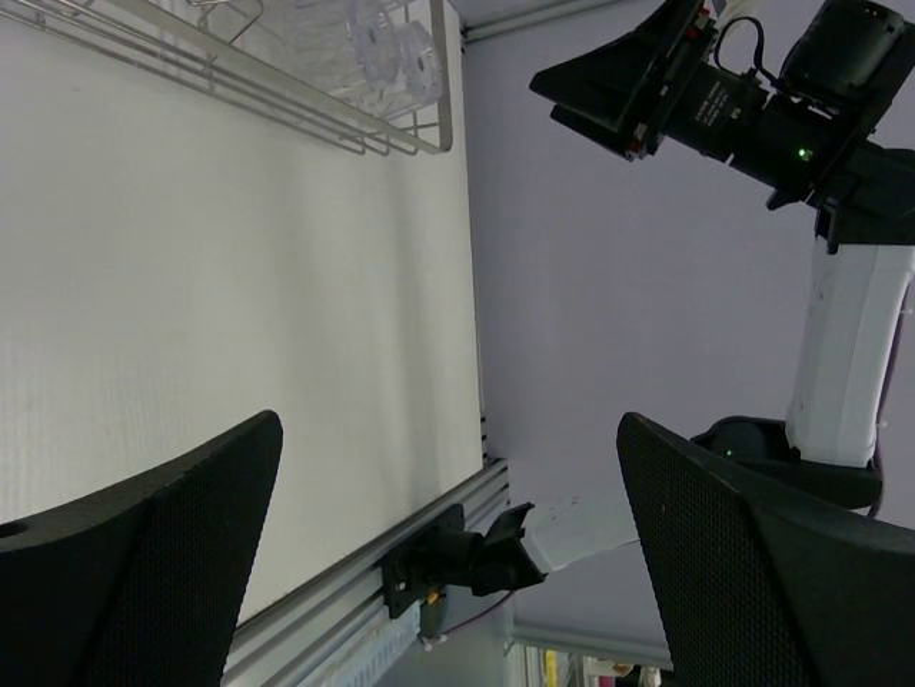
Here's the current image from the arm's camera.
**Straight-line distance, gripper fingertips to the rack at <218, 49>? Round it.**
0.35 meters

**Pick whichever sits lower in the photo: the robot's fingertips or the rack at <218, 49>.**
the robot's fingertips

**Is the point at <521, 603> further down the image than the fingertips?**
yes

